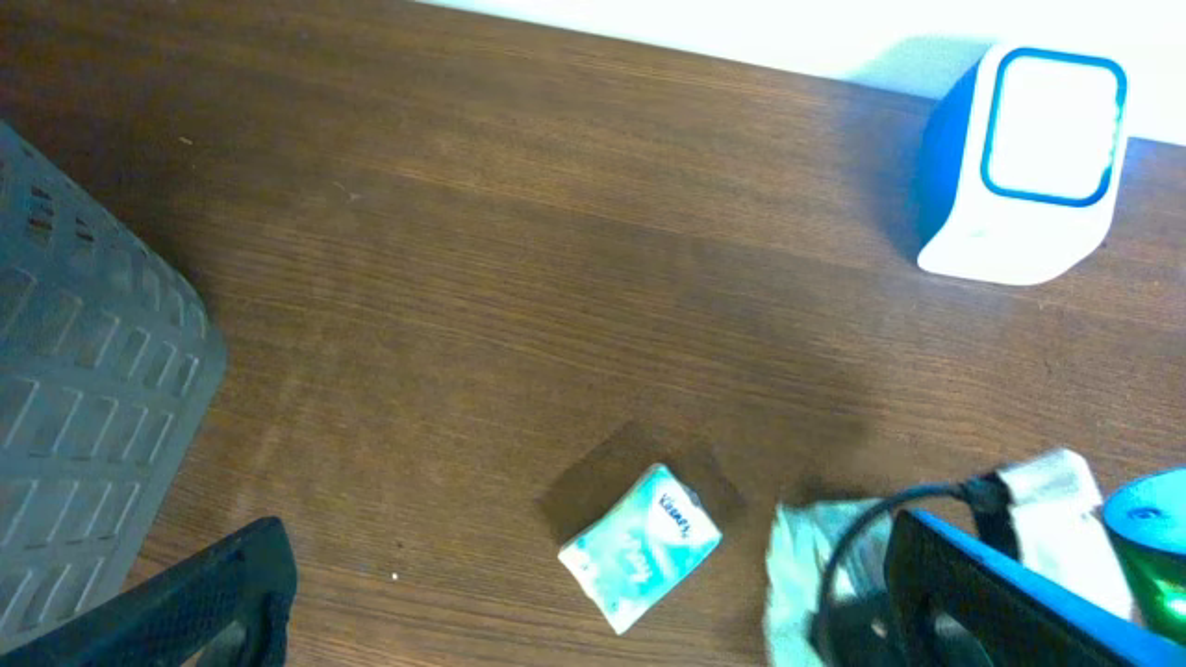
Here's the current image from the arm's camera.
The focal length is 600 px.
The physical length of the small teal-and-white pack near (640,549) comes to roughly 0.077 meters.
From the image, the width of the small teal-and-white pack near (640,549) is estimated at 0.050 meters.
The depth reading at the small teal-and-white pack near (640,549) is 0.317 meters.
